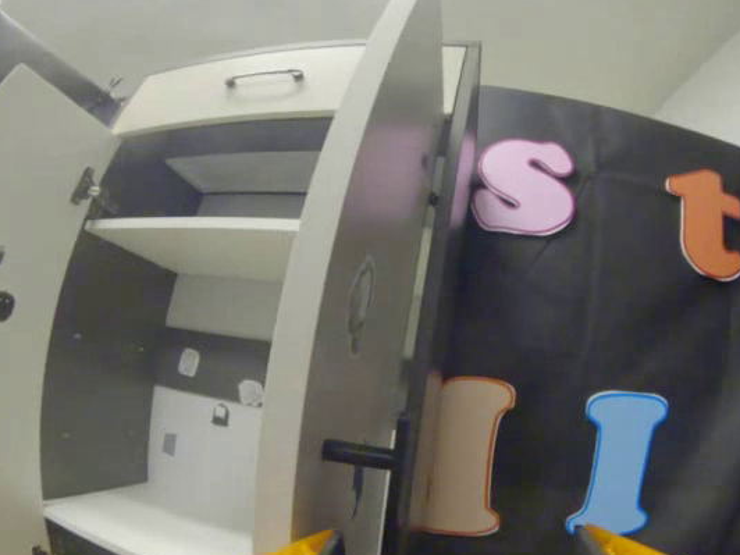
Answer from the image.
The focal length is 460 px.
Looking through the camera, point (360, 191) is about 7.8 inches away.
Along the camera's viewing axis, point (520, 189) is 29.8 inches out.
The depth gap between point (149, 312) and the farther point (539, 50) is 34.7 inches.
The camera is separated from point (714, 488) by 21.0 inches.
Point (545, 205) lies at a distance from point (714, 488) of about 26.7 inches.
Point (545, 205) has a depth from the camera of 29.1 inches.
